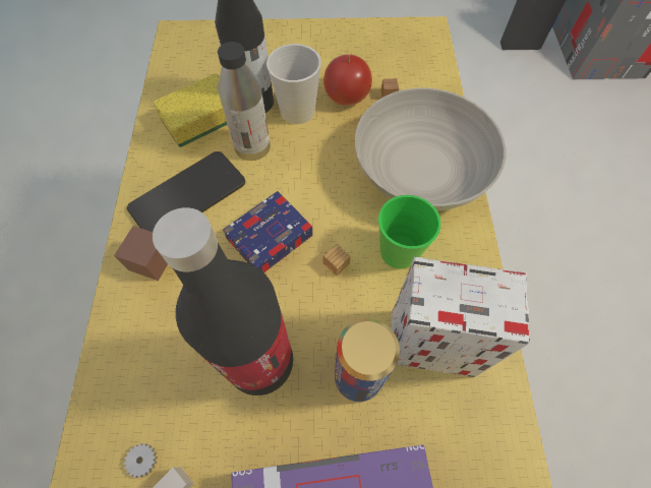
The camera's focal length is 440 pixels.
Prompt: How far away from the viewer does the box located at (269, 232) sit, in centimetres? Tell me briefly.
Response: 54.1 centimetres.

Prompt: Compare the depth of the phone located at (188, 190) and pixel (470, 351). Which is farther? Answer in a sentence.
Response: The phone located at (188, 190) sits farther back.

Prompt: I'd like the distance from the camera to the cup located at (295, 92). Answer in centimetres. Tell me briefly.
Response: 58.8 centimetres from the camera.

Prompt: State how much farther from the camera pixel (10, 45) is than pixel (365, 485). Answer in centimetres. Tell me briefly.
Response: Close to 132.2 centimetres.

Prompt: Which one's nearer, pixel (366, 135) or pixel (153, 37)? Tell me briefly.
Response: Should be pixel (366, 135).

